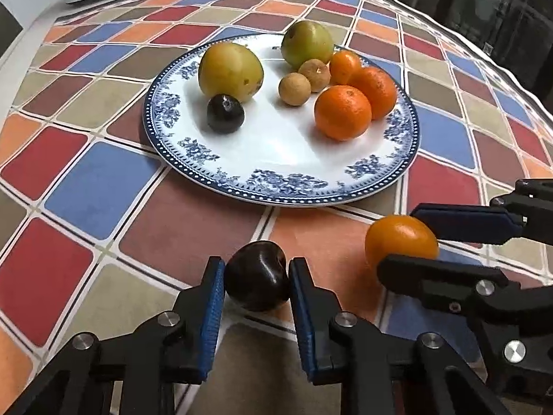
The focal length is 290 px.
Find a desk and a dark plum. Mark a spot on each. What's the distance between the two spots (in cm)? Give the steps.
Desk: pixel (86, 192), depth ≈ 16.7 cm
Dark plum: pixel (257, 277), depth ≈ 10.7 cm
Difference across the image ≈ 11.8 cm
Depth difference = 16.7 - 10.7 = 6.0 cm
Straight-line distance = sqrt(difference across the image^2 + depth difference^2) = sqrt(11.8^2 + 6.0^2) = 13.2 cm
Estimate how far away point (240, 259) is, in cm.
11.3
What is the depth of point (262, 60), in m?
0.26
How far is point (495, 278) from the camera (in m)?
0.07
